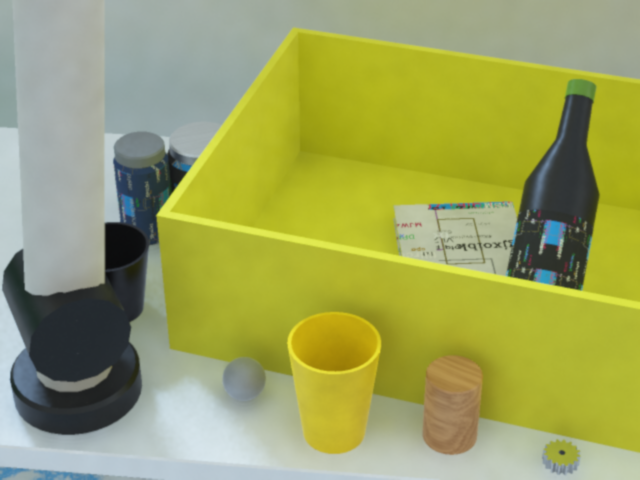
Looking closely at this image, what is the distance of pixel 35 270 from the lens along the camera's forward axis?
1.166m

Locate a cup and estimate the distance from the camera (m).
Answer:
(334,393), 1.163 m

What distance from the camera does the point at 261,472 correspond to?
1215 millimetres

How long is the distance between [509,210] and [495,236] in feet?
0.178

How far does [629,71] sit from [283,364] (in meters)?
0.684

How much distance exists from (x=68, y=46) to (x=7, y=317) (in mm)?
441

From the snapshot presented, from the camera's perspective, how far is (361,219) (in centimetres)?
151.8

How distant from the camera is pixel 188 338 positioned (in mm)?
1325

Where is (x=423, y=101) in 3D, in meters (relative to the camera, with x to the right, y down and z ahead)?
(0.122, -0.163, 1.536)

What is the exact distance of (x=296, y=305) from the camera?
1252 mm

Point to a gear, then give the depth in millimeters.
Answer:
[561, 457], 1202 millimeters

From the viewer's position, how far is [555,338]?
1.175m

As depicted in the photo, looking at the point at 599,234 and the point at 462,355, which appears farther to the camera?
the point at 599,234

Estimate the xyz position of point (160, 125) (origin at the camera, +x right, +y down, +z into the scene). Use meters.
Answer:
(-0.224, -0.161, 1.830)

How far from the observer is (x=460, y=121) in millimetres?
1536

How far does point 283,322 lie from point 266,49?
577 millimetres

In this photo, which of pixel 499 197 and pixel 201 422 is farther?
pixel 499 197

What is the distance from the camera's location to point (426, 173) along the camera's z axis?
5.229ft

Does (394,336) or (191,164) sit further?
(191,164)
